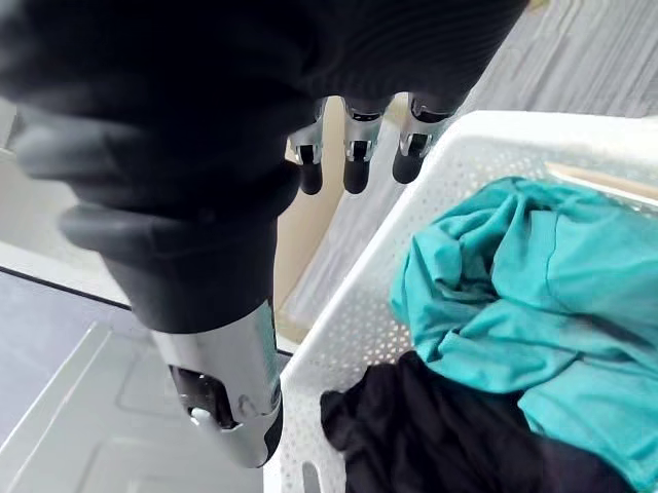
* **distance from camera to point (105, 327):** 22.8 in
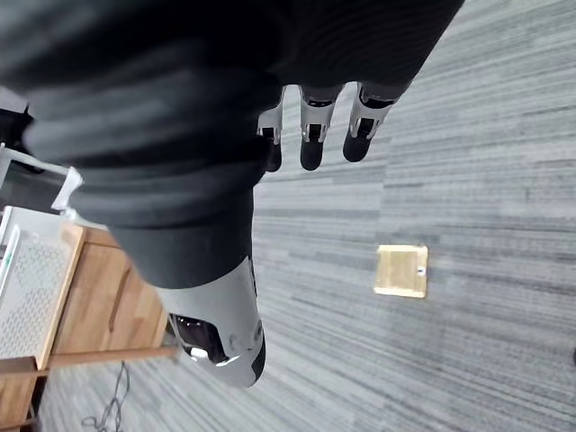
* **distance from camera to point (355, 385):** 25.0 in
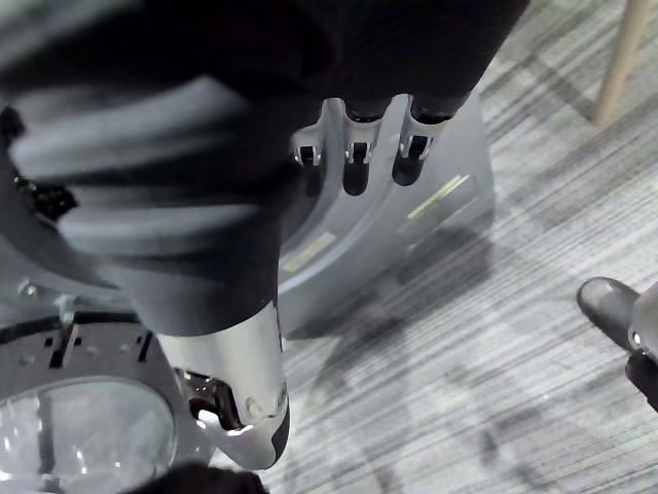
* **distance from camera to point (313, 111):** 2.4 in
